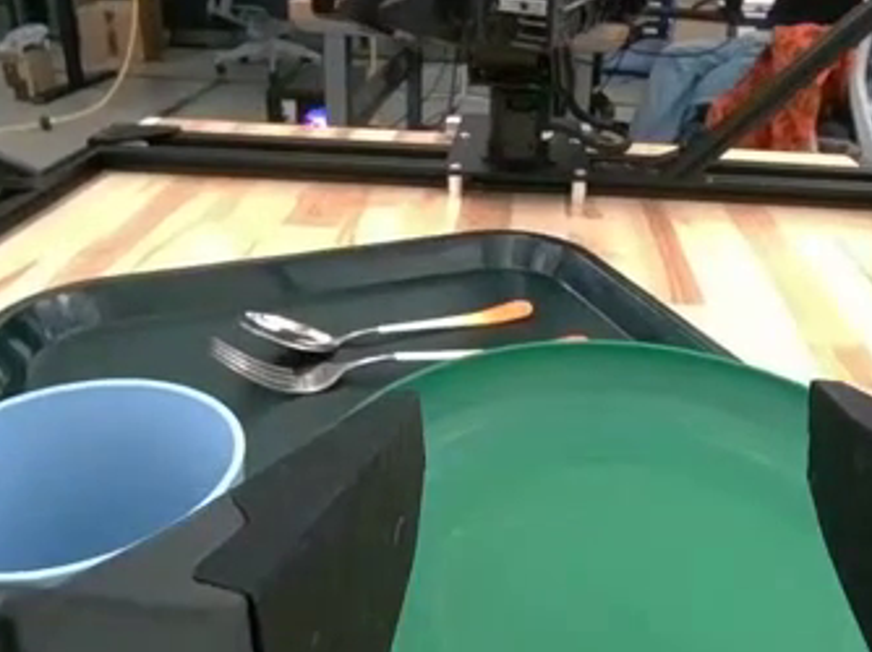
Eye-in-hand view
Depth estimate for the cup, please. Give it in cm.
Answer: 23.2 centimeters
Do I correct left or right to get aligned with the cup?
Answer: left
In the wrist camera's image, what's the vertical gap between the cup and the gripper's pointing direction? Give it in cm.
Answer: 7.9 centimeters down
